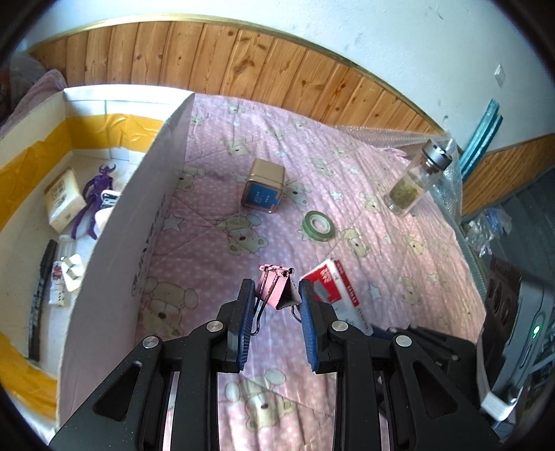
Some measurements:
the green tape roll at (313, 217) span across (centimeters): 4.8
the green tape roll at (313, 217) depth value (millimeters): 307
